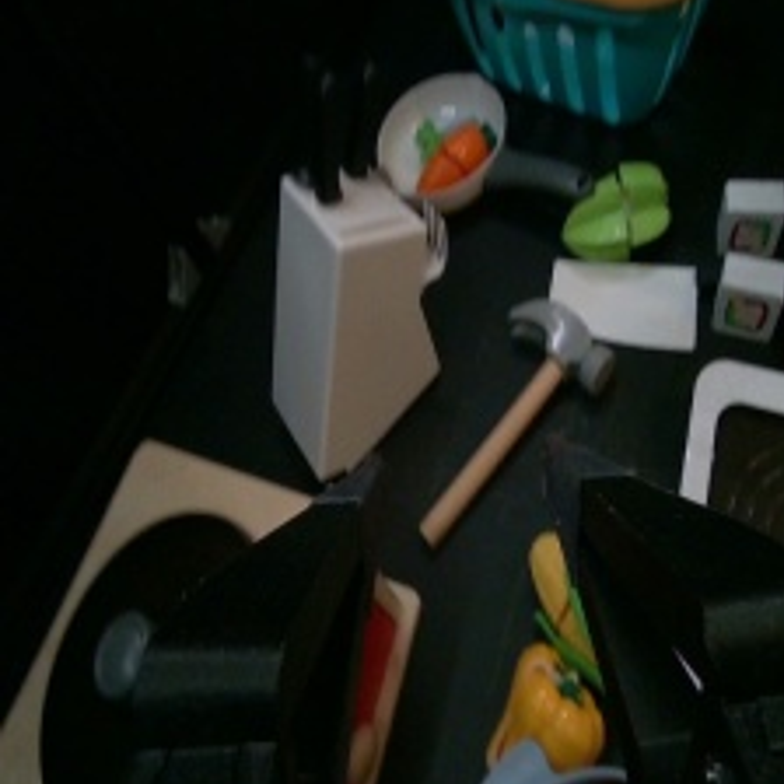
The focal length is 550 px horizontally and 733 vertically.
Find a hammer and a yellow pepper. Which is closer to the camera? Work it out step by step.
Hammer: at (568, 341), depth ≈ 35.5 cm
Yellow pepper: at (547, 705), depth ≈ 25.9 cm
Depths: 25.9 < 35.5
Closer: yellow pepper
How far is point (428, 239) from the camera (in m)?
0.336
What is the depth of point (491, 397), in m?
0.378
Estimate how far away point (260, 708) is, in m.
0.069
